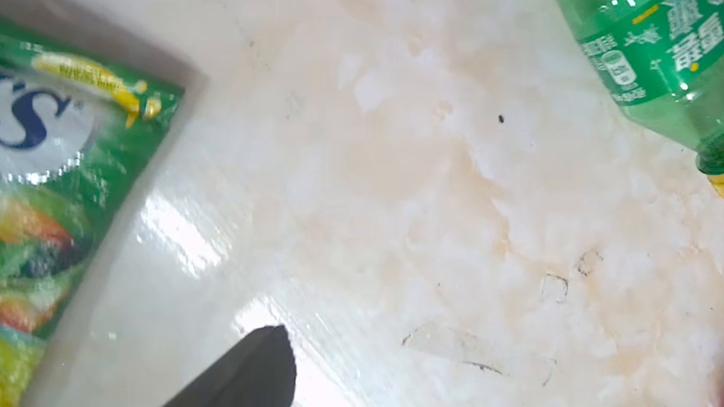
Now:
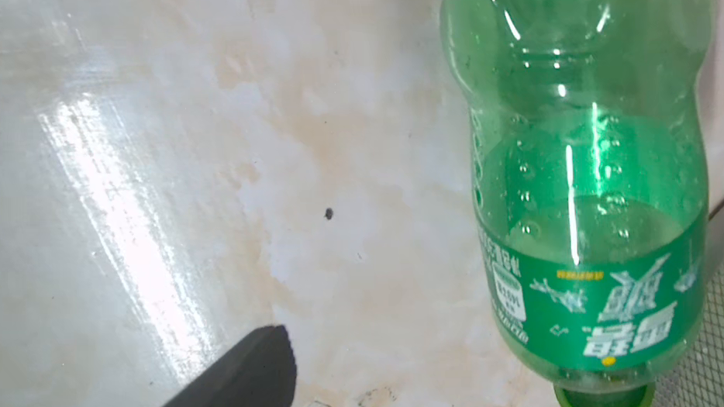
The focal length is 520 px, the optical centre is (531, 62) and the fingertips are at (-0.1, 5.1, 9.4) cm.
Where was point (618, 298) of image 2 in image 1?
[674, 17]
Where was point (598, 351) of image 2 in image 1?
[684, 63]
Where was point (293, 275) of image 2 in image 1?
[496, 172]
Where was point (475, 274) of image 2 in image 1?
[612, 134]
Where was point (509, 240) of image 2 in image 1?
[598, 24]
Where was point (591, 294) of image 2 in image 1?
[658, 23]
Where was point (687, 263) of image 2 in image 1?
out of view
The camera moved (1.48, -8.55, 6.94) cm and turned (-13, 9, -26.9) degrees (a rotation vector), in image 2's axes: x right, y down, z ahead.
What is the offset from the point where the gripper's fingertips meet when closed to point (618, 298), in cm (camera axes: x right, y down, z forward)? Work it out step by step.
Same point in image 1: (674, 17)
Lens distortion: small
Corrected for the turn = (674, 17) rotated by (13, -9, 26.9) degrees = (627, -46)
Shift in y = -46 − 298 = -344 px
Pixels from centre = -46 − 62 = -108 px
Depth = (focal length × move down − pixels from centre × move ahead) / shift = (520 × (-8.55) − (-108) × 6.94) / (-344) = (-4446 − (-749.52)) / (-344) = -3696.48 / (-344) = 10.7 cm
Right of the camera ≈ 1.8 cm
Down from the camera ≈ 4.6 cm
From the fingertips = (right, down, depth) − fingertips = (1.8, 4.6, 10.7) − (-0.1, 5.1, 9.4) = (1.9, -0.5, 1.3) cm
Would the fingertips close on that exact spot? maybe
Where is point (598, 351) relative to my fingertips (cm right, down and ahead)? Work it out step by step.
Same point in image 1: (684, 63)
Lens distortion: small
Corrected for the turn = (684, 63) rotated by (13, -9, 26.9) degrees = (613, -1)
Shift in y = -1 − 351 = -352 px
Pixels from centre = -1 − 62 = -63 px
Depth = (focal length × move down − pixels from centre × move ahead) / shift = (520 × (-8.55) − (-63) × 6.94) / (-352) = (-4446 − (-437.22)) / (-352) = -4008.78 / (-352) = 11.4 cm
Right of the camera ≈ 1.5 cm
Down from the camera ≈ 5.9 cm
From the fingertips = (right, down, depth) − fingertips = (1.5, 5.9, 11.4) − (-0.1, 5.1, 9.4) = (1.6, 0.8, 2.0) cm
Would the fingertips close on that exact spot? maybe
